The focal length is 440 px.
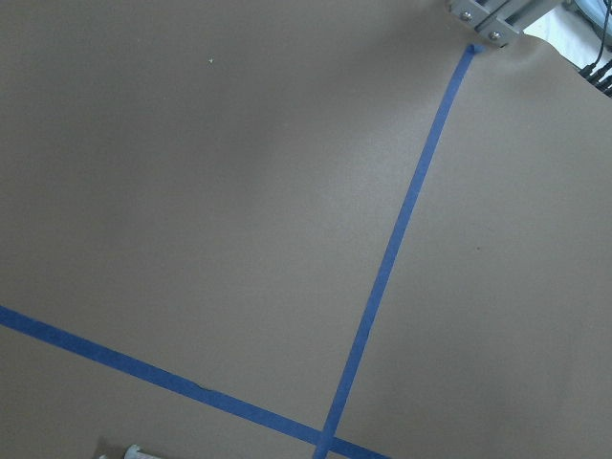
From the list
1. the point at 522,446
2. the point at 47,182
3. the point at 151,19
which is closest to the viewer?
the point at 47,182

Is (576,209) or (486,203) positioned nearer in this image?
(486,203)

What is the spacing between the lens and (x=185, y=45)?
1.067 ft

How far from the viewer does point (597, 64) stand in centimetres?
54.6

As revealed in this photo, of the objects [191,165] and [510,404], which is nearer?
[191,165]

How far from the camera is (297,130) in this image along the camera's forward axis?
0.343 meters

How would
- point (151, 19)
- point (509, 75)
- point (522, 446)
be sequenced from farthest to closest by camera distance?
point (509, 75) → point (522, 446) → point (151, 19)

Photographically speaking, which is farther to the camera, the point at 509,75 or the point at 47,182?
the point at 509,75

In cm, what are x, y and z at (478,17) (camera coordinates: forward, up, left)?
(38.9, 18.8, -15.2)

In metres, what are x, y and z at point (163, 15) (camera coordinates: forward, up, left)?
(0.323, 0.157, 0.103)

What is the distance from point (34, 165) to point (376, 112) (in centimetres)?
25.2

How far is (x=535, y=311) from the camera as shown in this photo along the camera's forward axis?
387mm

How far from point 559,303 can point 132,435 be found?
363mm

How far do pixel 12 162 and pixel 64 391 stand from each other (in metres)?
0.150

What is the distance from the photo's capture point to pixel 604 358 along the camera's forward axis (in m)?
0.404

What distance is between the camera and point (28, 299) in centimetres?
27.7

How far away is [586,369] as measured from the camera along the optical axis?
39.6cm

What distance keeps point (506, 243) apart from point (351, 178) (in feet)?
0.500

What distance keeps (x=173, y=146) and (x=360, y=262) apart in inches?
6.43

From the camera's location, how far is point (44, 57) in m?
0.296

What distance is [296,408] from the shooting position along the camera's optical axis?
1.041ft

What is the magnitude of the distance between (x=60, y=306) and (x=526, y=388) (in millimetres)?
365

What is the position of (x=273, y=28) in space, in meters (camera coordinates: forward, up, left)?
(0.347, 0.159, 0.025)
